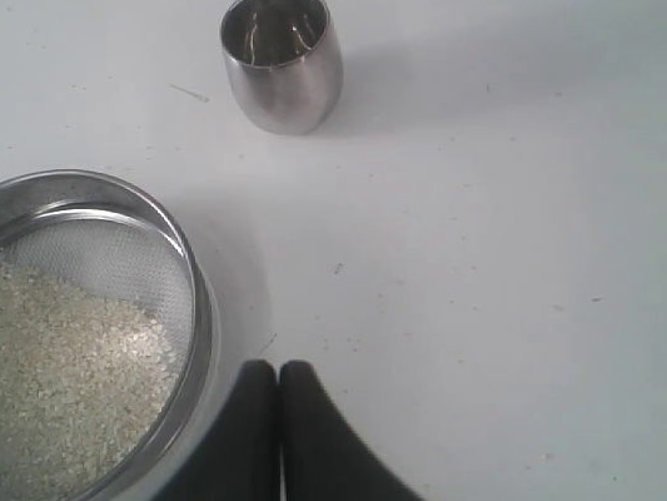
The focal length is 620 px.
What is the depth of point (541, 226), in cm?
36.5
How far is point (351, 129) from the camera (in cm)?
42.2
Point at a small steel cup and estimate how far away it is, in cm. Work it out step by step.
Pixel: (279, 35)
Edges: (228, 73), (338, 46)
Size in the image = sqrt((338 - 228)^2 + (73 - 46)^2) = 113 px
Real size ≈ 7.0 cm
Depth = focal length * real size / size in the image = 620 * 7.0 / 113 = 38.4 cm
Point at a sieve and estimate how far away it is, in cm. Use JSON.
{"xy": [89, 229], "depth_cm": 42.4}
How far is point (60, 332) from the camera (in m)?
0.391
